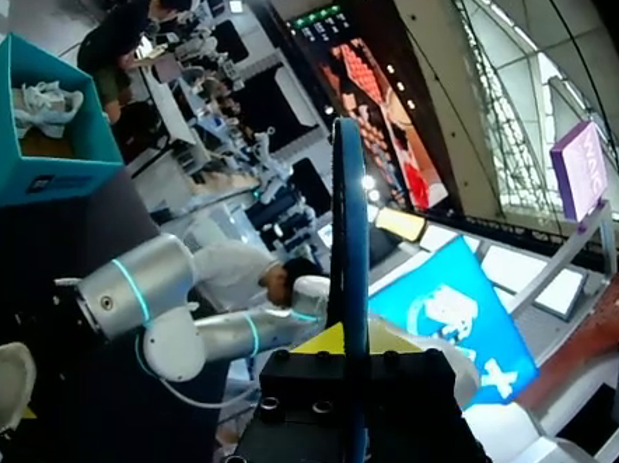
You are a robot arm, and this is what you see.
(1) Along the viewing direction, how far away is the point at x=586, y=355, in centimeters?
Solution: 133.3 centimeters
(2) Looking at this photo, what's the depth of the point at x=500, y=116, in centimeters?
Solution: 464.8 centimeters
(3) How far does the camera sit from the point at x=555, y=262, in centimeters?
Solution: 158.9 centimeters
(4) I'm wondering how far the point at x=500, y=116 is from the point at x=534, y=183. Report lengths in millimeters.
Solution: 1522 millimeters
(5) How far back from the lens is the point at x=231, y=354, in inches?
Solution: 20.2 inches
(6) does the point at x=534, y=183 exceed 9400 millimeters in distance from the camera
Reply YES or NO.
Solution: NO
